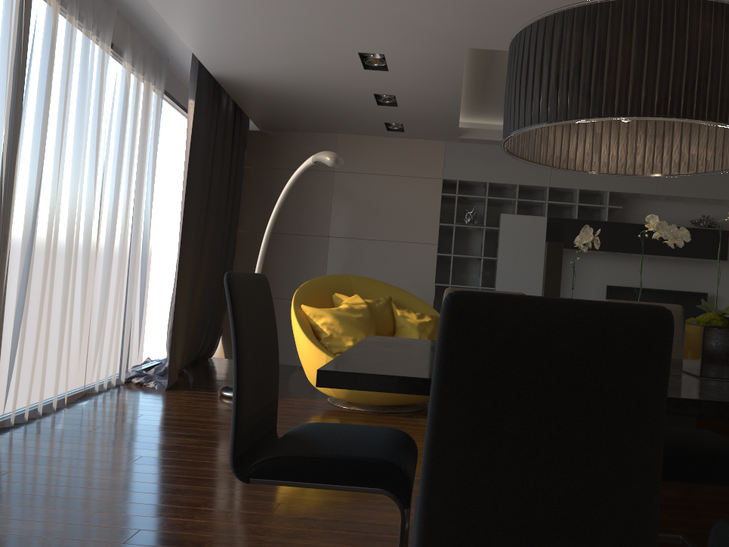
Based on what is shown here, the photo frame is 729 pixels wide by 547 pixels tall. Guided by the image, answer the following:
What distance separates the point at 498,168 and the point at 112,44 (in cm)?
380

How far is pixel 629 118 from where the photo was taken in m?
1.56

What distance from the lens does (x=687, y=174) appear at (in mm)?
2176

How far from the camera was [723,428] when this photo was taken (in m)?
1.83

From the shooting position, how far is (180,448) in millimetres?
3672

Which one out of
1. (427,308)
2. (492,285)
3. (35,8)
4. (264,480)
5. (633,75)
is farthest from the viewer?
(492,285)

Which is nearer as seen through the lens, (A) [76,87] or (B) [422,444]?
(B) [422,444]

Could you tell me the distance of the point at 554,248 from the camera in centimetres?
376

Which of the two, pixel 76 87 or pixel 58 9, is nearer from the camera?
pixel 58 9

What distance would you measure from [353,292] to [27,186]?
2.63m

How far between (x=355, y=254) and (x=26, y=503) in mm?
4637

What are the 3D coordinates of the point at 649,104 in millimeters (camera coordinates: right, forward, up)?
(689, 1546, 410)

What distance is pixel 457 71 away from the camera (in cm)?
469

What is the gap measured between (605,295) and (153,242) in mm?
4659

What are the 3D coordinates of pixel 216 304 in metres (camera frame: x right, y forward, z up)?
(-1.48, 6.93, -0.32)

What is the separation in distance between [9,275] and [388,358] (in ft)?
9.20

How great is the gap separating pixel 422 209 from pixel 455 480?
6039mm

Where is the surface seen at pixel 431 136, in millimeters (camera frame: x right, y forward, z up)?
(698, 6835, 1419)

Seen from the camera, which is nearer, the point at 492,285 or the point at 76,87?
the point at 76,87

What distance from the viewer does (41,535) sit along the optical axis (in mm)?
2450

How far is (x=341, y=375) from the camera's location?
4.95ft

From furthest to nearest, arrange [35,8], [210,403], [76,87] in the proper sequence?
[210,403]
[76,87]
[35,8]

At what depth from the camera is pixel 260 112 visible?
6.57m
